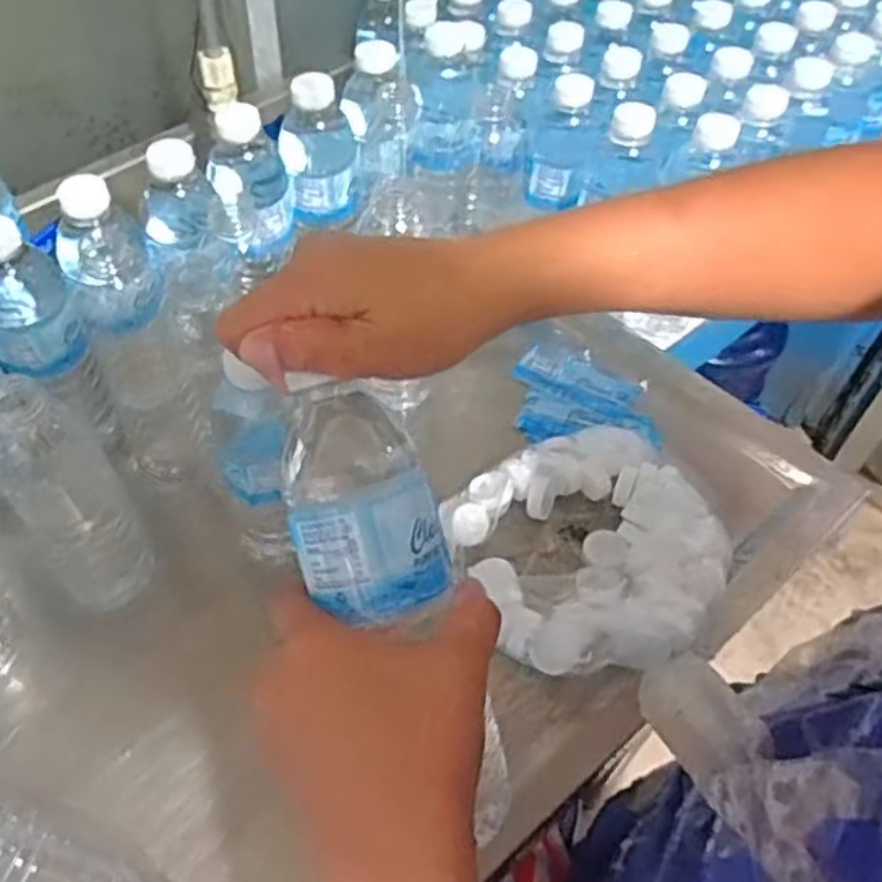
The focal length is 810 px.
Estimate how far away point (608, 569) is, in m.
0.55
